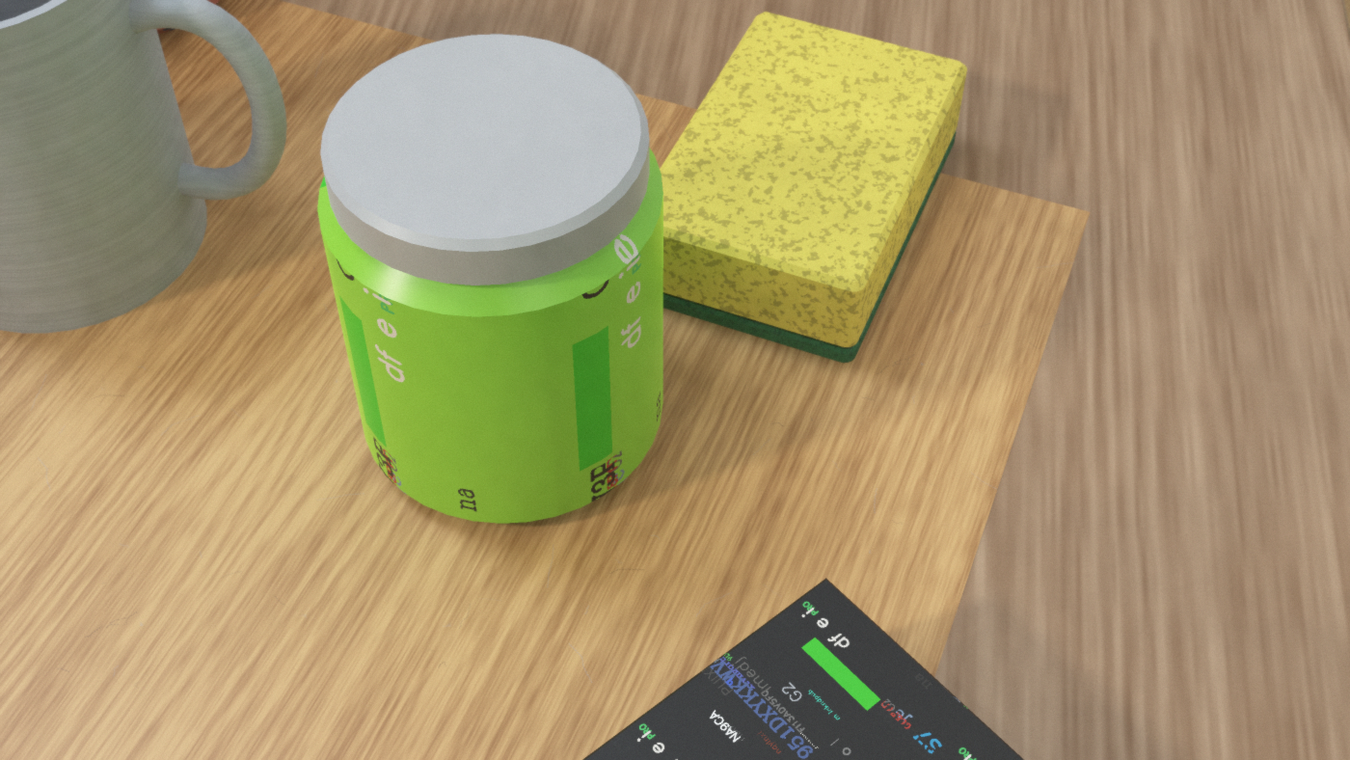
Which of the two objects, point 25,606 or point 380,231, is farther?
point 25,606

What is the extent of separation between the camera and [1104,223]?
1.768ft

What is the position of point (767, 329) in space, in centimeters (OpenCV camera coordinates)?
(2.8, -1.5, 49.9)

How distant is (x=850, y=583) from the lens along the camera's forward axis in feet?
1.46

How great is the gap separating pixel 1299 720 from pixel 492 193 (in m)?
0.24

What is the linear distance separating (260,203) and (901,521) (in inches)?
9.31

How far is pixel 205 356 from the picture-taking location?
1.631ft

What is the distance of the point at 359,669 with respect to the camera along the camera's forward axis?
426 mm

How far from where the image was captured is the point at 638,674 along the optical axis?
1.398 ft

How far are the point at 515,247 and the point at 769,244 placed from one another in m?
0.12

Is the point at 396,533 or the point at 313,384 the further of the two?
the point at 313,384

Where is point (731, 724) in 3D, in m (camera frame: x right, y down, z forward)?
(0.013, 0.079, 0.375)

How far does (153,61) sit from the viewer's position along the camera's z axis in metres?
0.48

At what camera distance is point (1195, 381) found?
0.49 metres

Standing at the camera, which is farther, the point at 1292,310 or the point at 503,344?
the point at 1292,310

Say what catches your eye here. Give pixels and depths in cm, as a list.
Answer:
- mug (110, 155): 47.0 cm

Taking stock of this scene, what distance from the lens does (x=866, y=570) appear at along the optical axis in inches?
17.64

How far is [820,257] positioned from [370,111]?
0.14 metres
